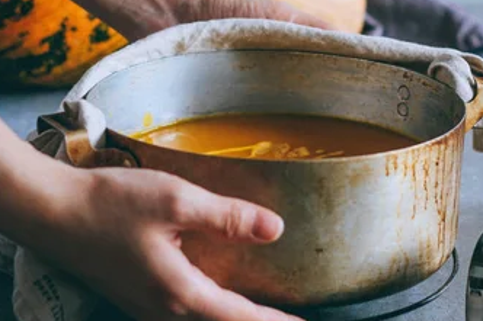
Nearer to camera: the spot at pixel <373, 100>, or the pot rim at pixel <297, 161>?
the pot rim at pixel <297, 161>

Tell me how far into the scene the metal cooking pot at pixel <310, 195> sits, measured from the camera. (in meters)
0.88 m

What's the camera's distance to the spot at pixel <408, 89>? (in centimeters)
105 cm

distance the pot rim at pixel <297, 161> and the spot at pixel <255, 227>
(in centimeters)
4 cm

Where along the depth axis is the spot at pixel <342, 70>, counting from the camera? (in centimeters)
108 cm

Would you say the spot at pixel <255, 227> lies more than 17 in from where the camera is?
yes

